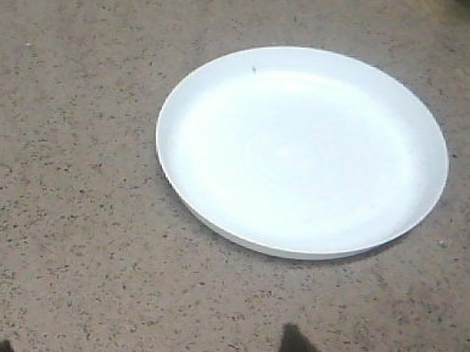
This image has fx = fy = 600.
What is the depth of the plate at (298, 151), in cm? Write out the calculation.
True span ≈ 18.1 cm
Opposite edges: (157, 152), (446, 152)
Span in the image = 446 - 157 = 289 px
Depth = focal length · true span / span in the image = 600 · 18.1 / 289 = 37.6 cm
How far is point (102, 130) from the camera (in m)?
0.415
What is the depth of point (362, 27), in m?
0.479
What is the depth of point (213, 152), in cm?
39.8
